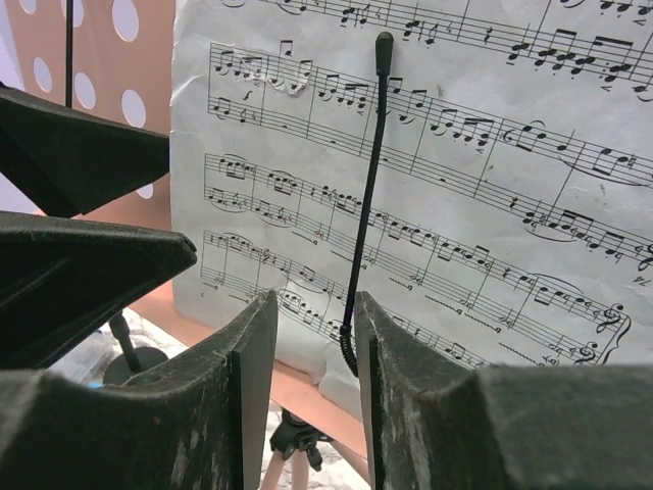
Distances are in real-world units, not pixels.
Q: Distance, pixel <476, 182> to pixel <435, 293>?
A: 2.0 inches
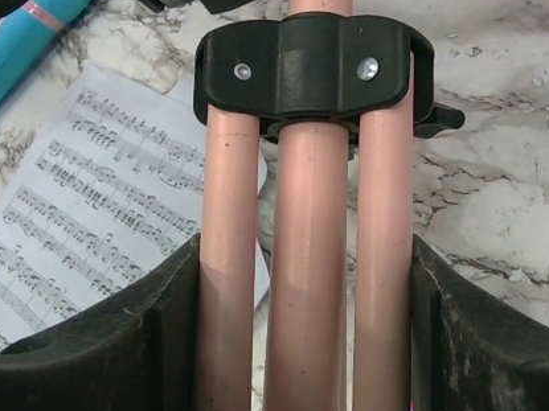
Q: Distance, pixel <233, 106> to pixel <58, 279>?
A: 11.0 inches
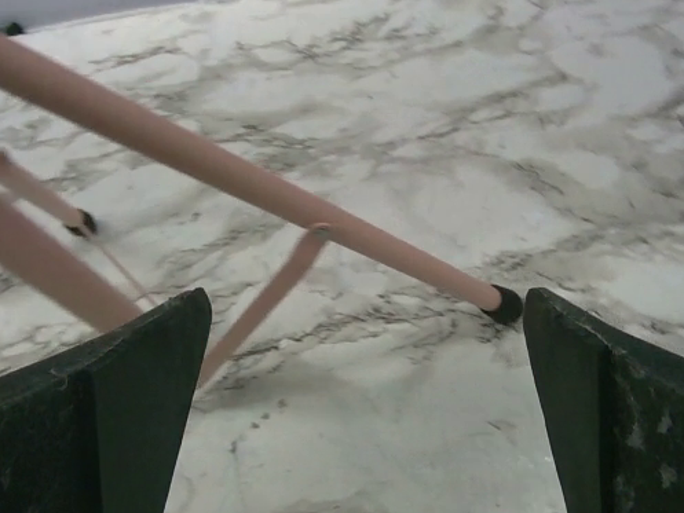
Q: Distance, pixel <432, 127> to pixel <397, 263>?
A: 7.8 inches
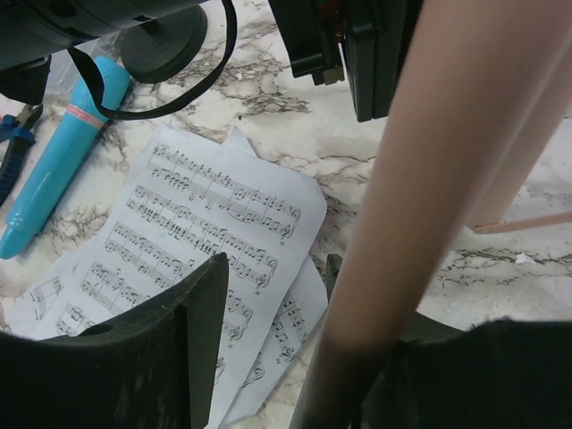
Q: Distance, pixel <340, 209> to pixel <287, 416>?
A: 5.7 inches
